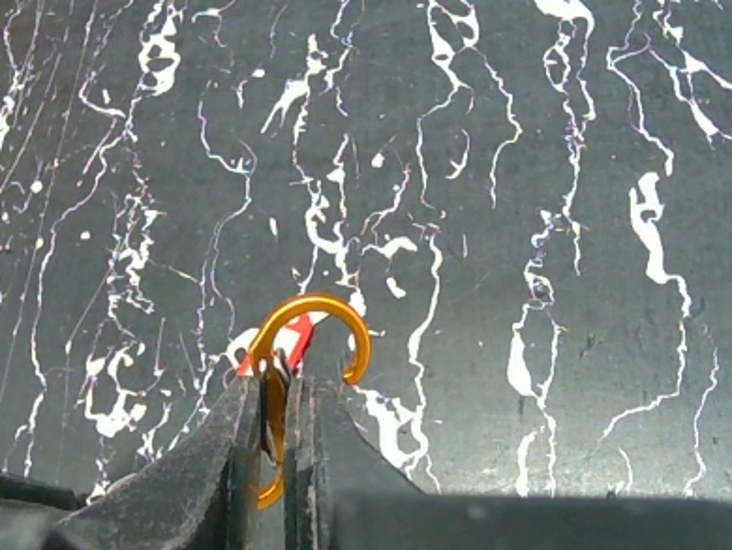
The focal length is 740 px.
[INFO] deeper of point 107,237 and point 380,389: Point 107,237.
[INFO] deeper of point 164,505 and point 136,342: Point 136,342.
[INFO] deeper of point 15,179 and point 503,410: Point 15,179.
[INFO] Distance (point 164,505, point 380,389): 9.3 in.
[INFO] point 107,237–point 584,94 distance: 9.6 in.
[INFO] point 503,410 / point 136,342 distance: 6.7 in.
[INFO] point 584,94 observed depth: 14.0 in.
